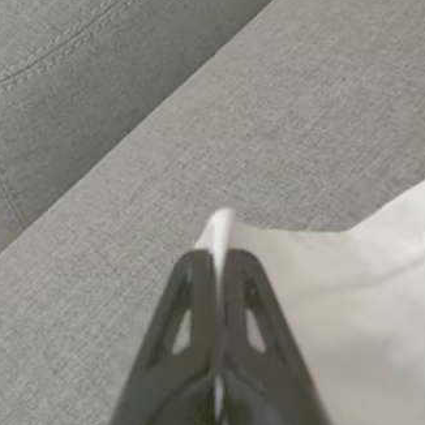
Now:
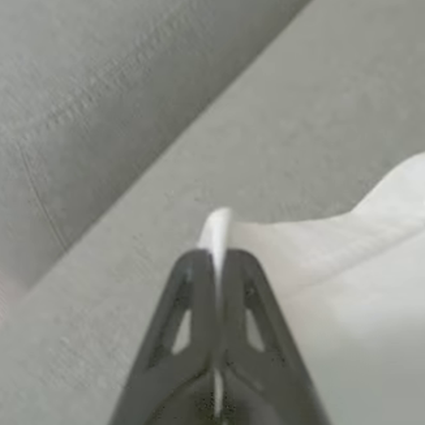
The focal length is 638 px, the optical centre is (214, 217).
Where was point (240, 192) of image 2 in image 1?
[215, 188]
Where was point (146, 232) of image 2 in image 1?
[105, 227]
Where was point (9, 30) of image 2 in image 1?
out of view
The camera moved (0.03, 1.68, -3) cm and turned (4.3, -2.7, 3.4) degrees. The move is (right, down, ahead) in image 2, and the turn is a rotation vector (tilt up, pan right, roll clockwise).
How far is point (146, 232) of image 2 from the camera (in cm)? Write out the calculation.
Same point in image 1: (105, 227)
Lens distortion: small
Corrected for the turn = (105, 227) rotated by (-4.3, 2.7, -3.4) degrees = (138, 280)
Disparity in y = 280 - 232 = 48 px
Pixels from centre = 280 - 217 = 63 px
Depth = (focal length * move down - pixels from centre * move ahead) / disparity = (638 * 1.68 - 63 * (-3)) / 48 = (1071.84 - (-189)) / 48 = 1260.84 / 48 = 26.3 cm
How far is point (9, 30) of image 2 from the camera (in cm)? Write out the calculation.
Same point in image 1: out of view, so can't triangulate
Depth by eye ≈ 41.2 cm
